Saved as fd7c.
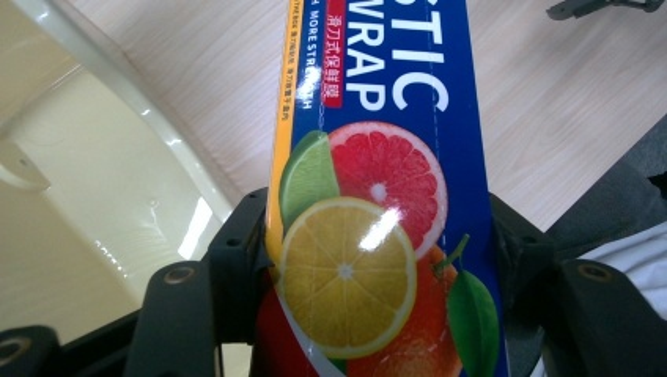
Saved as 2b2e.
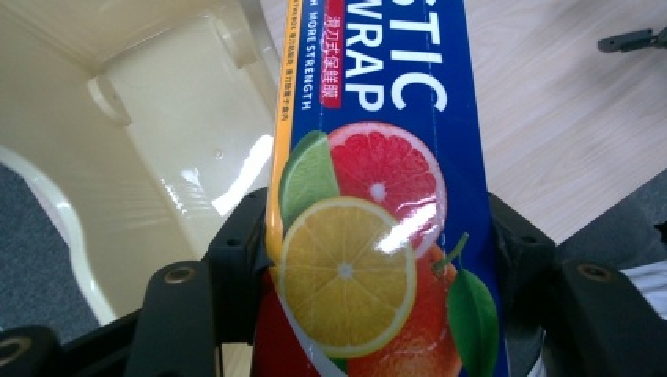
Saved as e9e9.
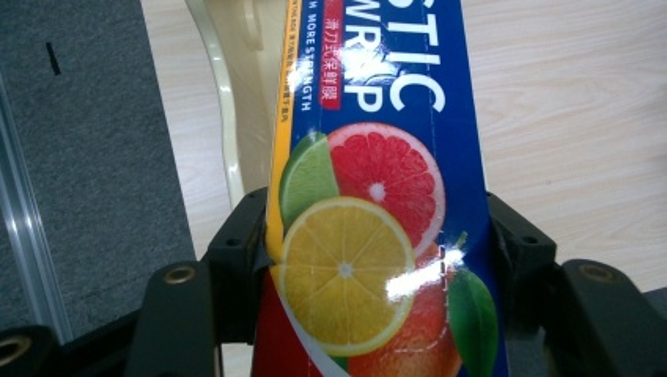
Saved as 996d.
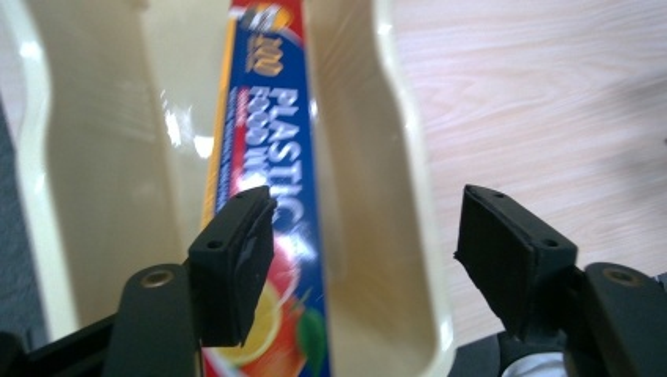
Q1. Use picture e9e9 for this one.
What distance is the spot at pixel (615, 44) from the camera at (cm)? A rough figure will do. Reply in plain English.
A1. Along the camera's viewing axis, the spot at pixel (615, 44) is 40 cm out.

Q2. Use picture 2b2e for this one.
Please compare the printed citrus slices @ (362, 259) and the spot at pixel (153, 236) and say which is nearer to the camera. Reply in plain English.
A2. Comparing how far the printed citrus slices @ (362, 259) and the spot at pixel (153, 236) are from the camera, the nearer is the printed citrus slices @ (362, 259).

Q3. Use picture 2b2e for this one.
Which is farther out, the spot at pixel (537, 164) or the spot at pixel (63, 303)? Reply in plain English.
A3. Given the spot at pixel (537, 164) and the spot at pixel (63, 303), the farther one from the lens is the spot at pixel (63, 303).

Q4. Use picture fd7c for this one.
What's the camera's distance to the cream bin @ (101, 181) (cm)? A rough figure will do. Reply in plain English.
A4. The range from the camera to the cream bin @ (101, 181) is 32 cm.

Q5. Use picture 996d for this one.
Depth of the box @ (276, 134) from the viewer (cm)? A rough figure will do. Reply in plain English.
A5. Along the camera's viewing axis, the box @ (276, 134) is 18 cm out.

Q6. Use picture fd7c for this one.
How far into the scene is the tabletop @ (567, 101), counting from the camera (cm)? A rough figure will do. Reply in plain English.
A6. The distance from the camera to the tabletop @ (567, 101) is 36 cm.

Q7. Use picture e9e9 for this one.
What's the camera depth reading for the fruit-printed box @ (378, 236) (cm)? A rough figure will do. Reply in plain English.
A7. The distance from the camera to the fruit-printed box @ (378, 236) is 8 cm.

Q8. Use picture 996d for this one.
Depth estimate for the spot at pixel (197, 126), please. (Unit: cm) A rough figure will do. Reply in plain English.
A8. The spot at pixel (197, 126) sits 28 cm from the camera.

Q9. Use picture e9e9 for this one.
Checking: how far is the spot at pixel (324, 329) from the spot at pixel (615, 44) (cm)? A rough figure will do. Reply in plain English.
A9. Measured in 3D, the distance from the spot at pixel (324, 329) to the spot at pixel (615, 44) is 51 cm.

